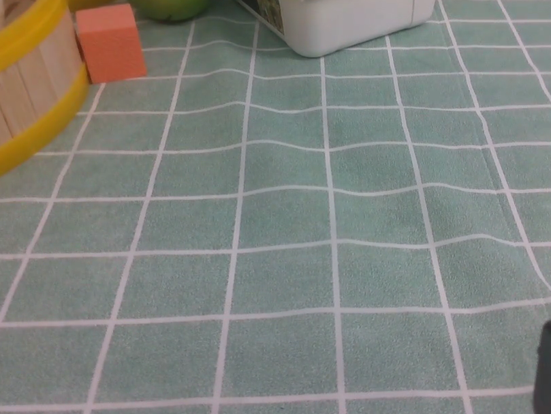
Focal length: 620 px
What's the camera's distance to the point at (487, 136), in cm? Approximately 35.5 cm
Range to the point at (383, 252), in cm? Approximately 29.2 cm
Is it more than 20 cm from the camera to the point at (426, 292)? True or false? True
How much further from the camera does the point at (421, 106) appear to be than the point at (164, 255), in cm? Approximately 8.1 cm
